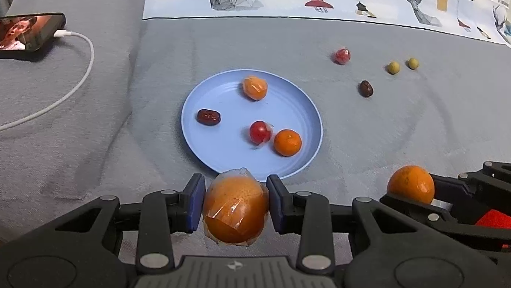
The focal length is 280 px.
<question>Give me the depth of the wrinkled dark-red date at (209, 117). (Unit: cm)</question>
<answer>37.5 cm</answer>
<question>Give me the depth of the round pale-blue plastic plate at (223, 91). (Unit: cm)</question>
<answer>42.3 cm</answer>
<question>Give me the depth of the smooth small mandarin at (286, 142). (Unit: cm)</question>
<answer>35.3 cm</answer>
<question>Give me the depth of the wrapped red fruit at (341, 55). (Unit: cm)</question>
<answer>49.3 cm</answer>
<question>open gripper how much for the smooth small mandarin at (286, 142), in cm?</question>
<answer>3.9 cm</answer>
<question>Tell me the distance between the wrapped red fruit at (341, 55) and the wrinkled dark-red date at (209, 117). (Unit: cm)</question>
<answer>28.8 cm</answer>
